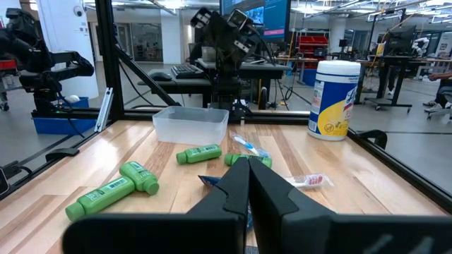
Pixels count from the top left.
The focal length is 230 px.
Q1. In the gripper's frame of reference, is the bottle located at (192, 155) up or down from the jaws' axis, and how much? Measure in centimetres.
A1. Down by 17 cm.

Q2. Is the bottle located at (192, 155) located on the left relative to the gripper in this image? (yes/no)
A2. Yes.

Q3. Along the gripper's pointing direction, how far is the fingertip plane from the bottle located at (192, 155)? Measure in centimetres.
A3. 34 cm.

